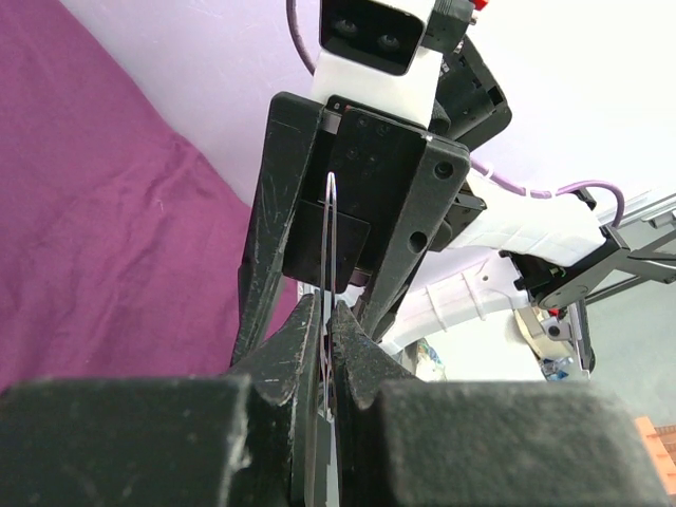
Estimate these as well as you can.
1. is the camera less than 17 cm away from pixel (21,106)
no
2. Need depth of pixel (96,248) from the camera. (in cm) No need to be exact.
~41 cm
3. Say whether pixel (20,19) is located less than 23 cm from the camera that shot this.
no
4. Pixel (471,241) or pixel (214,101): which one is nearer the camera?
pixel (471,241)
